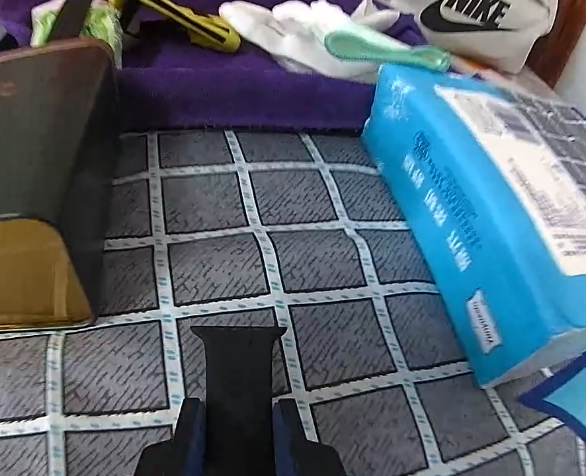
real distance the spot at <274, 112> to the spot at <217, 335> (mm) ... 133
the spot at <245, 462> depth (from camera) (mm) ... 105
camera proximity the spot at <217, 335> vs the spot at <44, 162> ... spot at <44, 162>
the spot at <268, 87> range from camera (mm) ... 204
